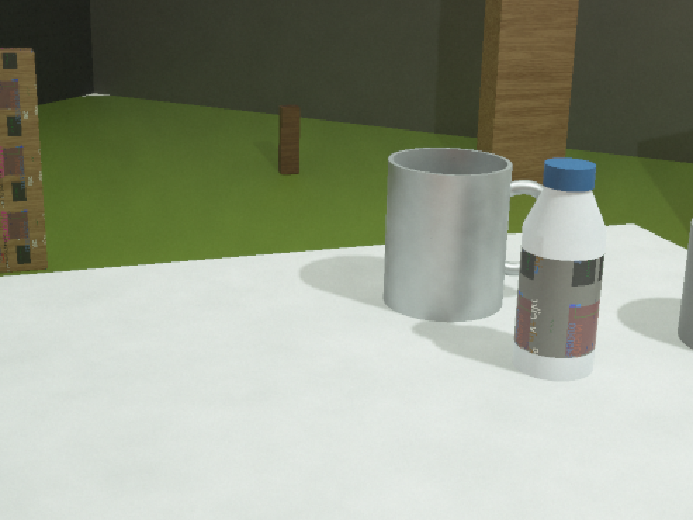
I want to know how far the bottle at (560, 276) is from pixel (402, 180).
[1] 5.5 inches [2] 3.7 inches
1
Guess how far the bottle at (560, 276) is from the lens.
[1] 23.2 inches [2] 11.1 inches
1
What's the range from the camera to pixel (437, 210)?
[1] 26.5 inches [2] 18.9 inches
1
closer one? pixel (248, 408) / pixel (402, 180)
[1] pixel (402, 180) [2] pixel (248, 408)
2
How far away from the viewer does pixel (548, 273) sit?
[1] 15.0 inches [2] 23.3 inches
2
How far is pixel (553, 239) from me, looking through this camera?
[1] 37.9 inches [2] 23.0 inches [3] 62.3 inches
2
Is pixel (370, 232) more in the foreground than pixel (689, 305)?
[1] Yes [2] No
2
